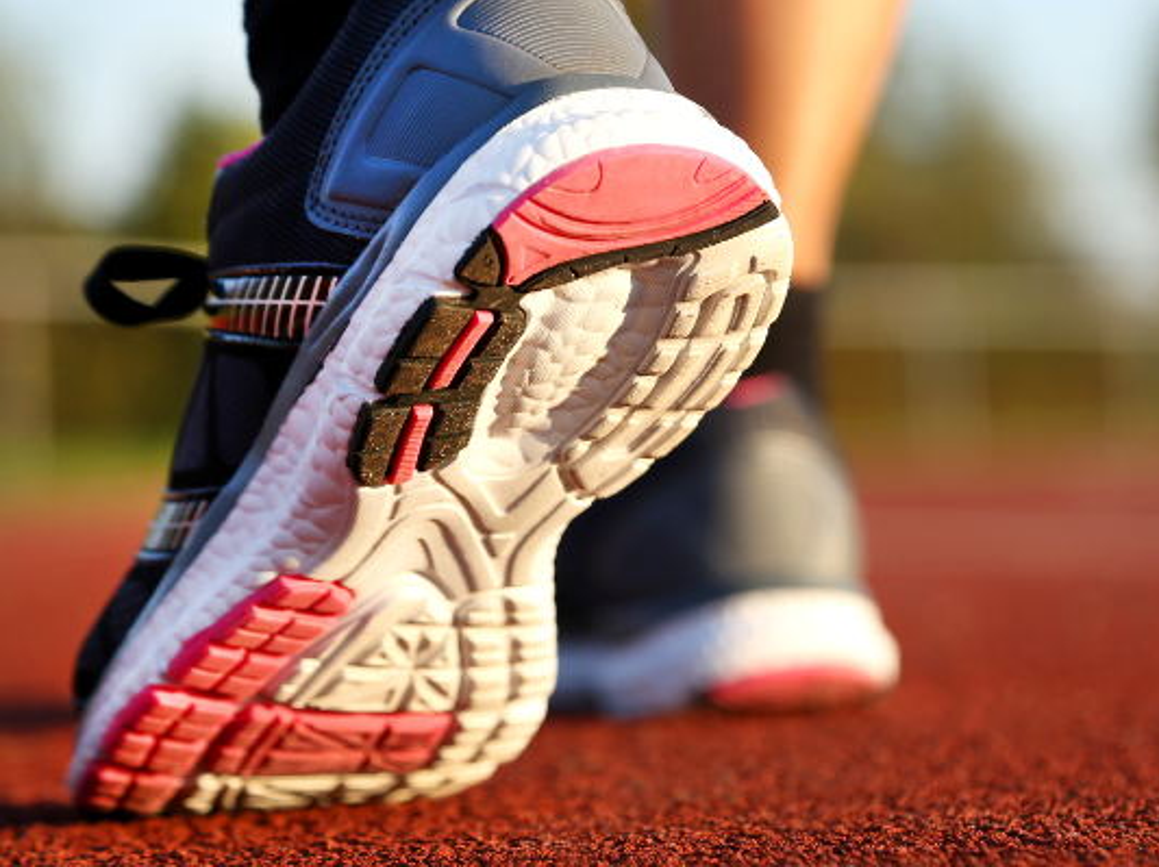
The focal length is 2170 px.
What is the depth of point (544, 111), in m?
0.487
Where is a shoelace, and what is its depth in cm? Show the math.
Location: (146, 272)
Opposite edges: (85, 290), (209, 279)
Span in pixels = √((209 − 85)² + (290 − 279)²) = 124 px
Real span ≈ 3.4 cm
Depth = focal length × real span ÷ span in pixels = 2170 × 3.4 ÷ 124 = 59.5 cm
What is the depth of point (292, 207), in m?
0.532
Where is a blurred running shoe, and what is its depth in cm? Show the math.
Location: (727, 576)
Opposite edges: (557, 707), (844, 472)
Span in pixels = √((844 − 557)² + (707 − 472)²) = 371 px
Real span ≈ 12.3 cm
Depth = focal length × real span ÷ span in pixels = 2170 × 12.3 ÷ 371 = 71.9 cm
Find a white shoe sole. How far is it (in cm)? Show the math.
Location: (442, 526)
Opposite edges: (181, 807), (736, 142)
Span in pixels = √((736 − 181)² + (807 − 142)²) = 866 px
Real span ≈ 20.9 cm
Depth = focal length × real span ÷ span in pixels = 2170 × 20.9 ÷ 866 = 52.4 cm
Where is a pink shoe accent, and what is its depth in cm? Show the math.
Location: (620, 205)
Opposite edges: (499, 235), (749, 177)
Span in pixels = √((749 − 499)² + (235 − 177)²) = 257 px
Real span ≈ 5.7 cm
Depth = focal length × real span ÷ span in pixels = 2170 × 5.7 ÷ 257 = 48.1 cm
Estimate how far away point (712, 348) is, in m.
0.505
